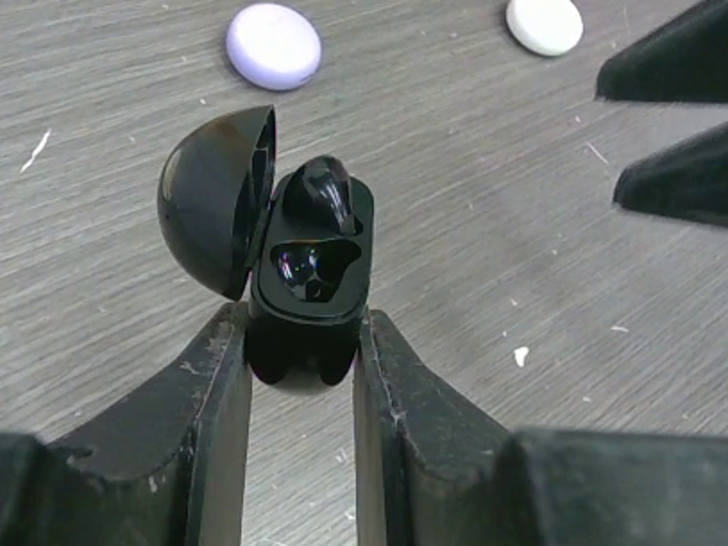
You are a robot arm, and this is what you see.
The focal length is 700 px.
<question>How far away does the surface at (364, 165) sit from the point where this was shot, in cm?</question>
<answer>35.6 centimeters</answer>
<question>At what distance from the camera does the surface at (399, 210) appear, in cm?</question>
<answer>35.1 centimeters</answer>
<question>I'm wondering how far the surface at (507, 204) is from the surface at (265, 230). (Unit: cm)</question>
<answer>27.4 centimeters</answer>
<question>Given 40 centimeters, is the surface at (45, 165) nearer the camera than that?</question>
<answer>Yep</answer>
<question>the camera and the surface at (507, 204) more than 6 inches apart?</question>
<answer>Yep</answer>
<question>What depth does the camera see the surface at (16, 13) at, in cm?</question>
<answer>31.8 centimeters</answer>
